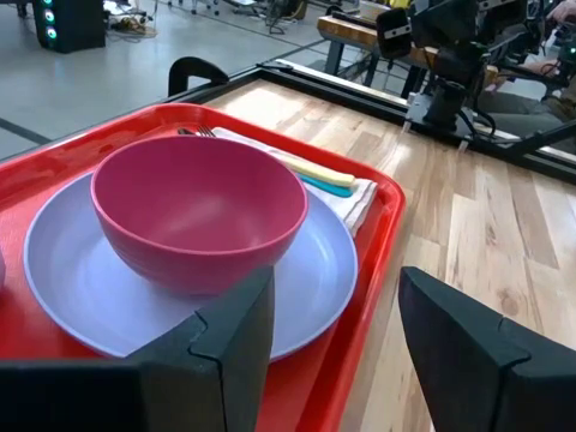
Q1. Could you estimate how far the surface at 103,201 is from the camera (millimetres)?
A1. 265

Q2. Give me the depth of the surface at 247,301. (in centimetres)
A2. 8.2

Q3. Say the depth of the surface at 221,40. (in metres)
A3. 4.091

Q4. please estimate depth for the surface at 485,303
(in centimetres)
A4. 36.4

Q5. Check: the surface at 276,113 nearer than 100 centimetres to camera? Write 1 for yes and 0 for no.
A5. 1

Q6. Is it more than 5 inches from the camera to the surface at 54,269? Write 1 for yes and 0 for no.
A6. 1

